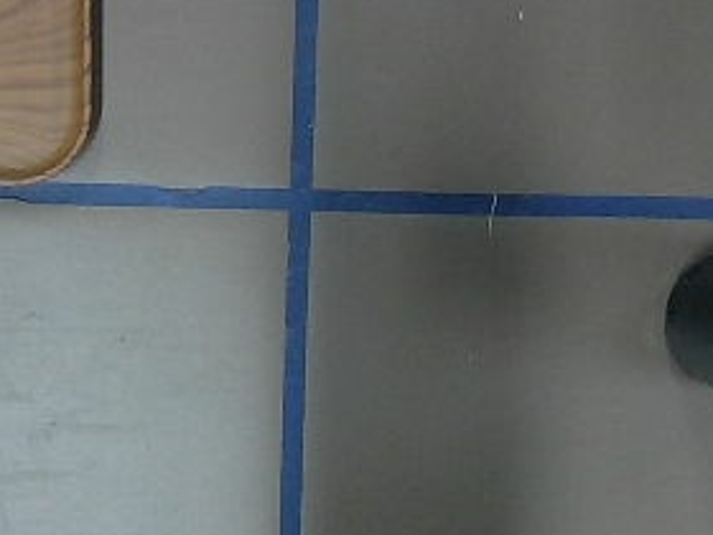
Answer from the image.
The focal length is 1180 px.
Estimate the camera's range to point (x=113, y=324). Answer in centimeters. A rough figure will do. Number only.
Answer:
53
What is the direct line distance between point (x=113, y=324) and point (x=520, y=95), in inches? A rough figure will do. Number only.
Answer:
8
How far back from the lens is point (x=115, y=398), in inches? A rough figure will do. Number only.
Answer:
21
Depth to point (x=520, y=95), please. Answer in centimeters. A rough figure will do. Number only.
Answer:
54
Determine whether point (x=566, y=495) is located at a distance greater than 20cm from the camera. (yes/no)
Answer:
yes
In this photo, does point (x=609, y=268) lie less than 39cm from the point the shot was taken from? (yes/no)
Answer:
no
